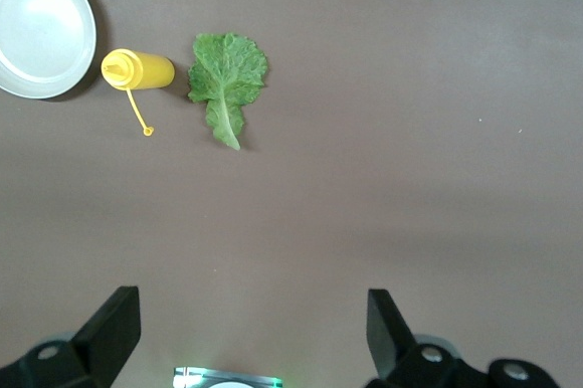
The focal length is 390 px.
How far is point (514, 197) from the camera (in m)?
0.62
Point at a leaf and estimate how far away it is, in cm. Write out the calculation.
Pixel: (227, 71)
Edges: (207, 121), (239, 35)
Span in the image = sqrt((239 - 207)^2 + (121 - 35)^2) = 92 px
Actual span ≈ 13.5 cm
Distance from the camera = focal length * actual span / span in the image = 390 * 13.5 / 92 = 57.2 cm
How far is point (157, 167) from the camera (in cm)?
62.4
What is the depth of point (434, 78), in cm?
58.3
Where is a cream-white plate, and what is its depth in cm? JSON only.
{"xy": [26, 19], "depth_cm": 57.6}
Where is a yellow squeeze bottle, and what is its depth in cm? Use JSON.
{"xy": [130, 69], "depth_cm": 44.7}
